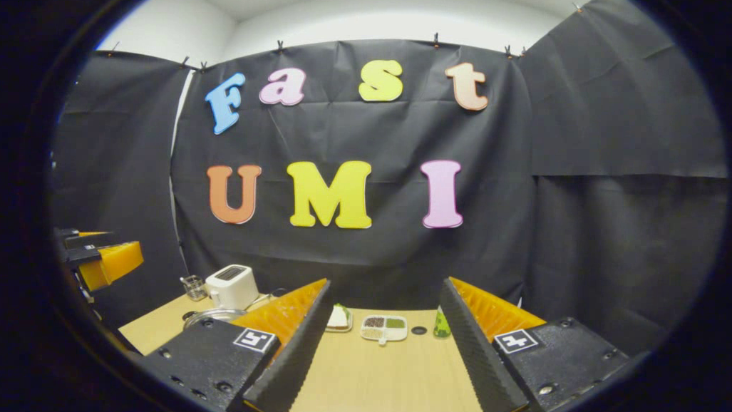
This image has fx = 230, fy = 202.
- deeper object, the point at [514, 163] vs the point at [355, 345]: the point at [514, 163]
- camera range to the point at [440, 143]: 87.8 centimetres
- measured depth of the point at [254, 43]: 87.9 centimetres
- straight-line distance the point at [433, 45] to the point at [413, 214]: 93.4 centimetres
